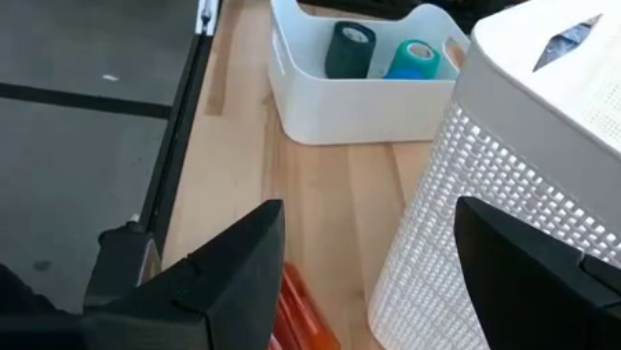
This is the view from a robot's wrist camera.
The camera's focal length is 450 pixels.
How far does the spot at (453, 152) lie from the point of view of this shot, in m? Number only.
0.185

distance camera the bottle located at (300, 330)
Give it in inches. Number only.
10.6

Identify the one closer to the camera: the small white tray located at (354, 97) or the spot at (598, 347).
spot at (598, 347)

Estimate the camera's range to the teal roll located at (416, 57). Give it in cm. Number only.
43.1

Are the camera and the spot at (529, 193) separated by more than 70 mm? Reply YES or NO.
YES

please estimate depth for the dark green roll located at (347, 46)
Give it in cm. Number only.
43.8

